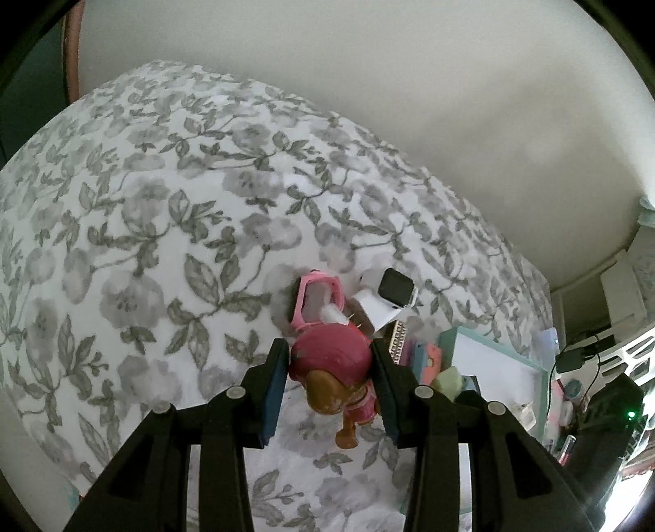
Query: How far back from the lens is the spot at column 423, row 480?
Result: The depth is 0.042 m.
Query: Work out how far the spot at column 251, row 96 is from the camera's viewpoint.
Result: Roughly 0.364 m.
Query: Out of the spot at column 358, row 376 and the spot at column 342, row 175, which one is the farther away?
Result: The spot at column 342, row 175 is further.
